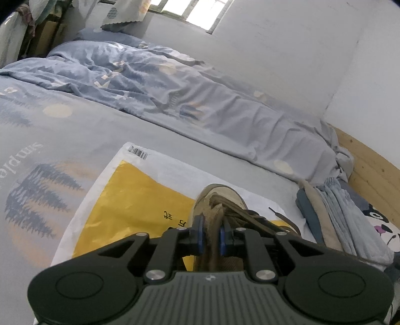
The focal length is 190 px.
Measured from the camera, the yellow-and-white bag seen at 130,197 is 22 cm away.
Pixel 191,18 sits 103 cm from the camera.
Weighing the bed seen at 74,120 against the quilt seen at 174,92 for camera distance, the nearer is the bed.
